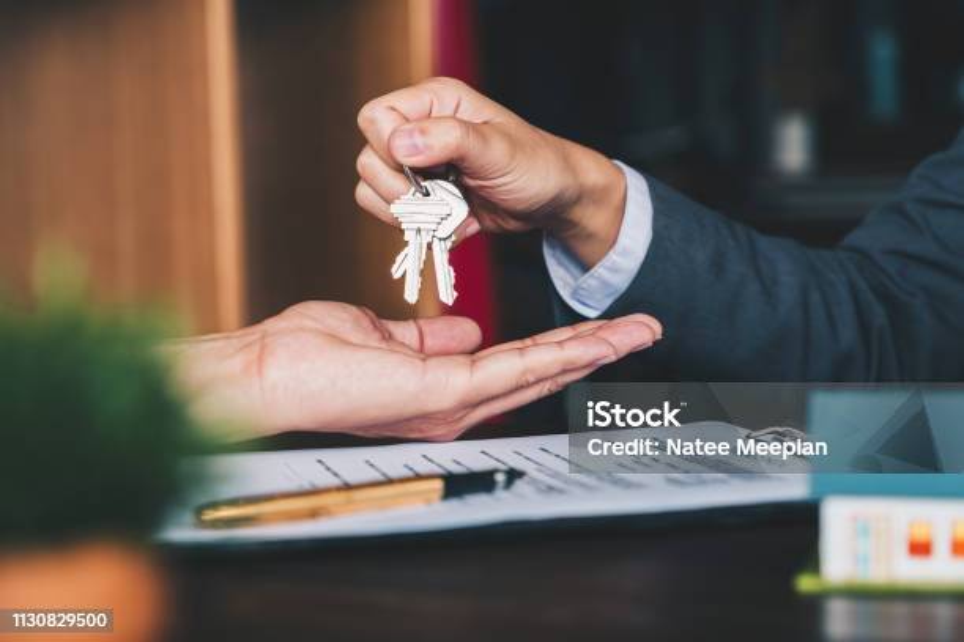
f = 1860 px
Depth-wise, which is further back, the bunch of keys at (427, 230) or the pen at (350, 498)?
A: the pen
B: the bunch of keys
B
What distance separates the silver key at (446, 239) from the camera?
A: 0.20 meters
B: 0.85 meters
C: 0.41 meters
B
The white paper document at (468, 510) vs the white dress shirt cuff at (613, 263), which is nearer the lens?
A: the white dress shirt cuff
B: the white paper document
B
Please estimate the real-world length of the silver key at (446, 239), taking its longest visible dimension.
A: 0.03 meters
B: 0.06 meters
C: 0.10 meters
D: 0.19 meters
B
